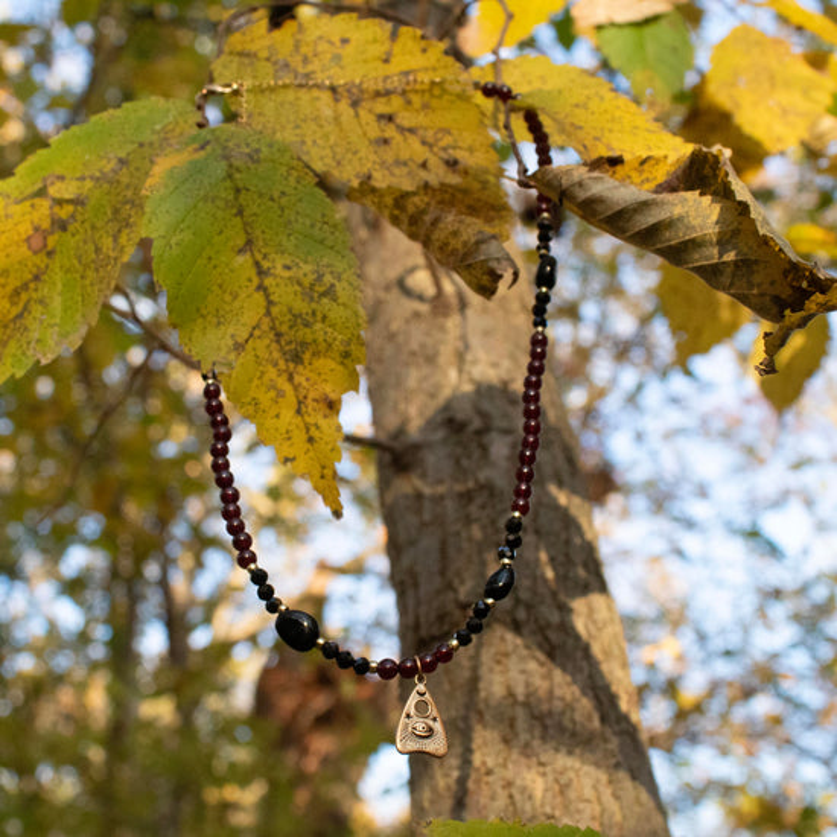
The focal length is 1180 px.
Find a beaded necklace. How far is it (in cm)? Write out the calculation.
Location: (496, 585)
Opposite edges: (350, 667), (542, 124)
Span in the image = sqrt((542 - 350)^2 + (667 - 124)^2) = 576 px
Actual span ≈ 17.0 cm
Distance from the camera = focal length * actual span / span in the image = 1180 * 17.0 / 576 = 34.8 cm
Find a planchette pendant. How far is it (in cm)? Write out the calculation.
Location: (420, 725)
Opposite edges: (417, 677), (423, 752)
Span in the image = sqrt((423 - 417)^2 + (752 - 677)^2) = 75 px
Actual span ≈ 2.1 cm
Distance from the camera = focal length * actual span / span in the image = 1180 * 2.1 / 75 = 33.0 cm
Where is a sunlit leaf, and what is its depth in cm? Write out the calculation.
Location: (260, 288)
Opposite edges: (206, 133), (340, 507)
Span in the image = sqrt((340 - 206)^2 + (507 - 133)^2) = 397 px
Actual span ≈ 10.2 cm
Distance from the camera = focal length * actual span / span in the image = 1180 * 10.2 / 397 = 30.3 cm
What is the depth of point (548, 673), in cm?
36.1
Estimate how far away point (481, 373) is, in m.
0.442
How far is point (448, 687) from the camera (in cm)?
36.8
